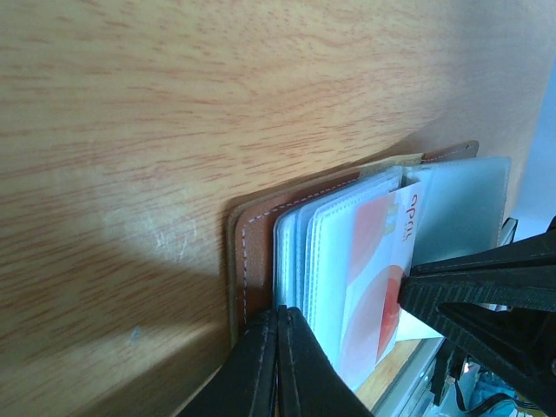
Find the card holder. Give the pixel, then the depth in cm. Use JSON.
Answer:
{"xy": [256, 234], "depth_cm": 8.5}

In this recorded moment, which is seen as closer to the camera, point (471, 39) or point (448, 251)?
point (448, 251)

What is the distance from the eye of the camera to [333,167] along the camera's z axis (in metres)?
0.110

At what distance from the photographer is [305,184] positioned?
0.100m

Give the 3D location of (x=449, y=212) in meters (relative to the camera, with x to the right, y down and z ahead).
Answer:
(0.080, 0.003, 0.156)

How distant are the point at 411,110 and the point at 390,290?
0.255 feet

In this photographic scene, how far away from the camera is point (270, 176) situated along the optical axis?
0.291ft

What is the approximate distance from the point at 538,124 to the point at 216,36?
2.044 ft

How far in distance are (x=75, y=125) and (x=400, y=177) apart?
11.1 cm

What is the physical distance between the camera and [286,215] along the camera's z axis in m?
0.088

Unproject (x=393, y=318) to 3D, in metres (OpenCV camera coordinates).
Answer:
(0.054, 0.052, 0.156)

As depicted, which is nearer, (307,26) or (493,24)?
(307,26)

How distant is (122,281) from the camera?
0.064 m

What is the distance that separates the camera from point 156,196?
0.066 meters

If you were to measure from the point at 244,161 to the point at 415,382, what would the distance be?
278 millimetres

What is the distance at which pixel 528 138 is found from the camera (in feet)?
1.562

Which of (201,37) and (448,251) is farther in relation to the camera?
(448,251)

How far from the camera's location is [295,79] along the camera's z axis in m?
0.087
